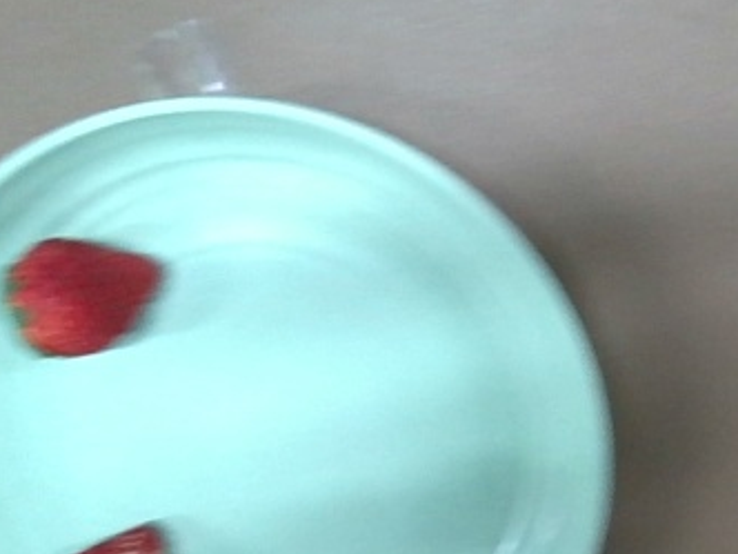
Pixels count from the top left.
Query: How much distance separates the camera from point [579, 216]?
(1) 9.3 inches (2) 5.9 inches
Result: 1
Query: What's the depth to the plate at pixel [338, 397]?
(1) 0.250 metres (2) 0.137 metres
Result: 1
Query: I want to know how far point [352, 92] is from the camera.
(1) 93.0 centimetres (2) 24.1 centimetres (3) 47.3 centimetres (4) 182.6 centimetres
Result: 2
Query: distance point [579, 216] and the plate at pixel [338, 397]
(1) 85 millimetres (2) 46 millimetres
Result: 1
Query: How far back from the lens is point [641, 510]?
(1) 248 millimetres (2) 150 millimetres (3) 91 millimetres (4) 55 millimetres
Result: 1
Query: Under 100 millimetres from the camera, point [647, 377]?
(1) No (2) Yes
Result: 1
